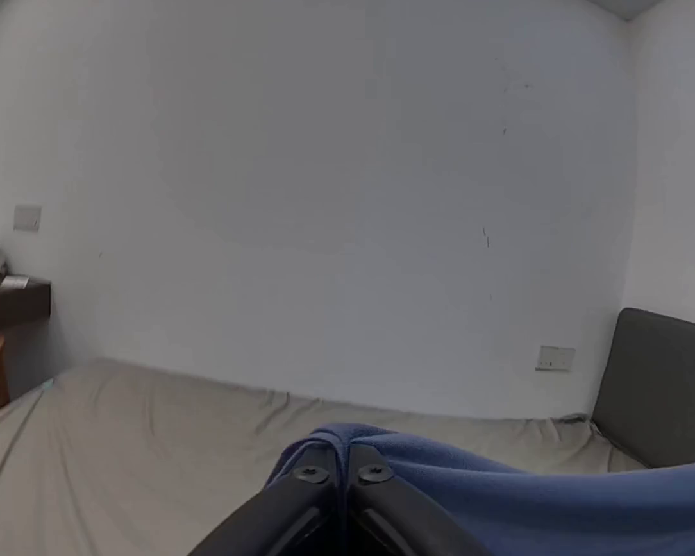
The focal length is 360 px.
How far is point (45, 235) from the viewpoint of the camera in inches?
44.37

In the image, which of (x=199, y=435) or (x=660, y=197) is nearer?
(x=199, y=435)

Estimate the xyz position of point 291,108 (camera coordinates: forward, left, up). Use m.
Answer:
(1.125, 0.186, 0.564)

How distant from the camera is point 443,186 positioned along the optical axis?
3.814 ft

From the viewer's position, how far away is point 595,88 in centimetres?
113.2

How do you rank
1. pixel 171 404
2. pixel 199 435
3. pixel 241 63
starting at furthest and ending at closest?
pixel 241 63 > pixel 171 404 > pixel 199 435

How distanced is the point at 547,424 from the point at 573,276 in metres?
0.572

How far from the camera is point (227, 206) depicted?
3.763 feet

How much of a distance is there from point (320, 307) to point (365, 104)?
69.1 cm

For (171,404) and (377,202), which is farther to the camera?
(377,202)

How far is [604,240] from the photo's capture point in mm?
1188

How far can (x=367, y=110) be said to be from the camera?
3.721 feet

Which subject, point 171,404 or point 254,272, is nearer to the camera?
point 171,404

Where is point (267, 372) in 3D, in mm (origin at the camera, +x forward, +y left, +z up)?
(1197, 272, -323)

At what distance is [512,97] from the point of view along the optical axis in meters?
1.137

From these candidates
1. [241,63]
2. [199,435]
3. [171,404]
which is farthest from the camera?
[241,63]

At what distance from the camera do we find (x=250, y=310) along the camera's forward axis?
1178mm

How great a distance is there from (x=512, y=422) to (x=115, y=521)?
1.263 m

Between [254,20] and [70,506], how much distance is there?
151.3 centimetres

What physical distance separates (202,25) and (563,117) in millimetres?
1391

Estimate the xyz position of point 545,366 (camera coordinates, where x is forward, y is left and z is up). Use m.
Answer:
(1.224, -0.747, -0.331)

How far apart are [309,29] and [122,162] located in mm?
817

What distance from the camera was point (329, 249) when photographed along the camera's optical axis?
1170mm
